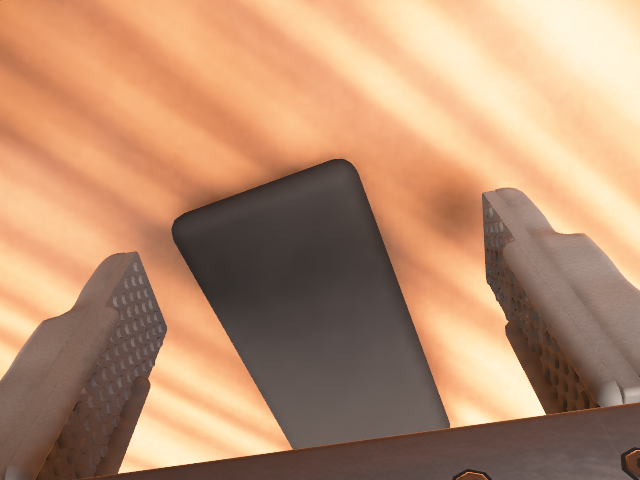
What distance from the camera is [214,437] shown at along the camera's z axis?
0.215m

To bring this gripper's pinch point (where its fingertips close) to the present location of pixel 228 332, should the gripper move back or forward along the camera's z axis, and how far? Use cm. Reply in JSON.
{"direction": "forward", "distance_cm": 2.4}

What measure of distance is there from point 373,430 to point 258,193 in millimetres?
100

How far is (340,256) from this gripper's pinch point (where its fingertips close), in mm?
13

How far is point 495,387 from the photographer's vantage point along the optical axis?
0.204 m

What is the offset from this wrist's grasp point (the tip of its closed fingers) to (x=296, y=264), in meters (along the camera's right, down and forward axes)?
(-0.006, 0.000, 0.011)

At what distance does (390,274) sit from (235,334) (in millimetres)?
54

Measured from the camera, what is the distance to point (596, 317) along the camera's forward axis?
9.1cm

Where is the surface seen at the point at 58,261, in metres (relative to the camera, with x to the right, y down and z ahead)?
(-0.086, 0.007, 0.177)

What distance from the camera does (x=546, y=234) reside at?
0.117m

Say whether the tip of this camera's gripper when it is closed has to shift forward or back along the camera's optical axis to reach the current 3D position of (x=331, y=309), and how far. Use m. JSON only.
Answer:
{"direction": "forward", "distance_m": 0.019}

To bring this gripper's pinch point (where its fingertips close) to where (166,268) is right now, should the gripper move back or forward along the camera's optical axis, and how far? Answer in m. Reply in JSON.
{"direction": "forward", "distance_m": 0.025}

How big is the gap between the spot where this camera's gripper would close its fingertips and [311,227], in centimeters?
1.2

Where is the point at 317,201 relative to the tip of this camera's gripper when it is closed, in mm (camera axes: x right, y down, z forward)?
(1, -18, 1)

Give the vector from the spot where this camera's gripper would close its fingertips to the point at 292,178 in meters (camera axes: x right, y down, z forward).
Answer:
(-0.006, -0.025, 0.002)

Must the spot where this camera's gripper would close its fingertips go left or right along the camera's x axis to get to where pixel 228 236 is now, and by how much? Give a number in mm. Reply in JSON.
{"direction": "left", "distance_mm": 26}

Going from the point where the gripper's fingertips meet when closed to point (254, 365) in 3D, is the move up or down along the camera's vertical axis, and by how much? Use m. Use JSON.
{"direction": "down", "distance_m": 0.036}

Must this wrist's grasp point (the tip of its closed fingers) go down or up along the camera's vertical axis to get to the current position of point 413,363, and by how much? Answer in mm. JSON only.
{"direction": "down", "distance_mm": 35}

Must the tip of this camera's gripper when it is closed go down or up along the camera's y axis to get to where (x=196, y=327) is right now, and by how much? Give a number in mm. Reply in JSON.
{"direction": "down", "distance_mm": 24}

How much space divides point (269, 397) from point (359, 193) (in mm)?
82
